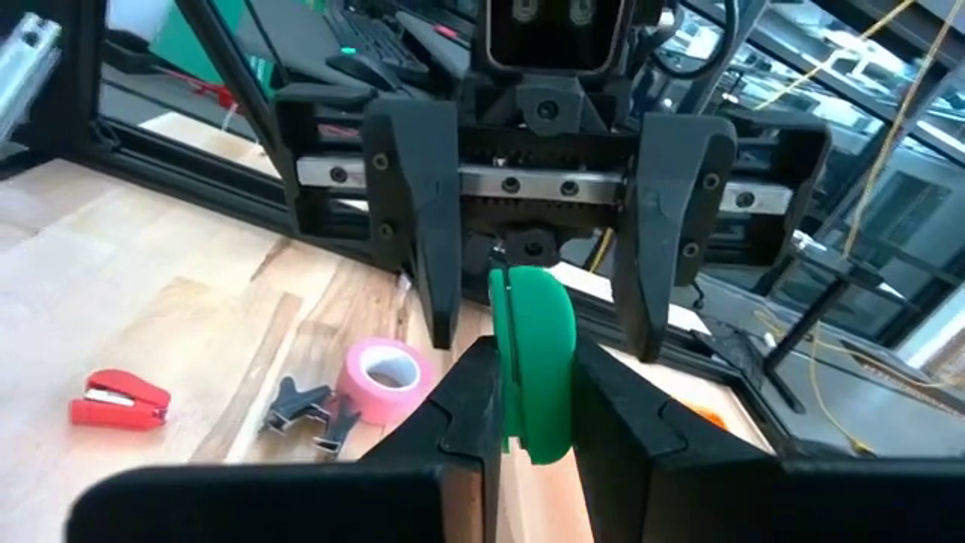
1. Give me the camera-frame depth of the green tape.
About 0.092m from the camera.
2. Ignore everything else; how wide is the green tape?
Something like 0.014m.
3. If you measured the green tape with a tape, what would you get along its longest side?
Somewhere around 0.038m.
